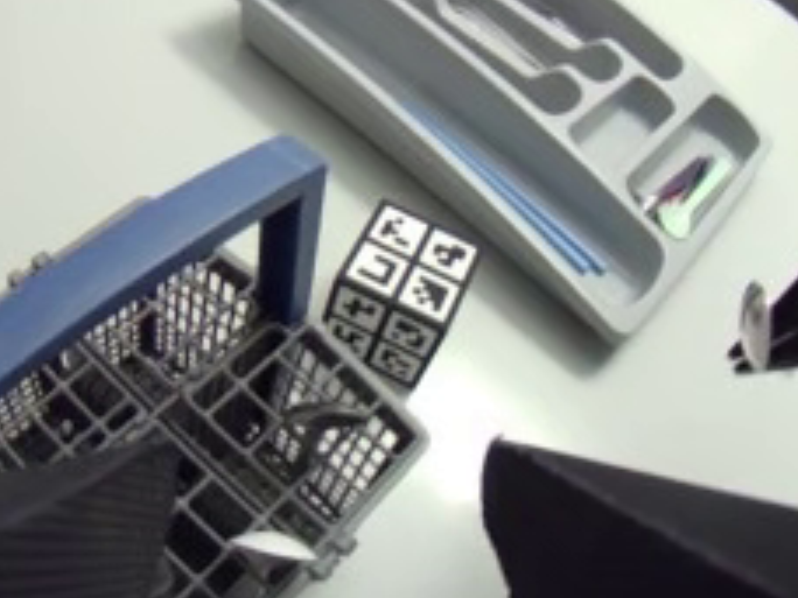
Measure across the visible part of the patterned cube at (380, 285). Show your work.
Physical span ≈ 5.7 cm
Edge pixels: (343, 266), (449, 320)
Apparent span = √((449 − 343)² + (320 − 266)²) = 119 px
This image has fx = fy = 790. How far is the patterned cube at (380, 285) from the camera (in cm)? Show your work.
Distance from the camera = focal length × physical span / apparent span = 790 × 5.7 / 119 = 37.8 cm
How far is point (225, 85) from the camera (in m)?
0.532
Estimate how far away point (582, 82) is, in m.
0.531
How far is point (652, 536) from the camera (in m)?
0.061
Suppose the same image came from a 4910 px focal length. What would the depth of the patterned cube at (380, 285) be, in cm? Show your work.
Distance from the camera = focal length × physical span / apparent span = 4910 × 5.7 / 119 = 235.2 cm
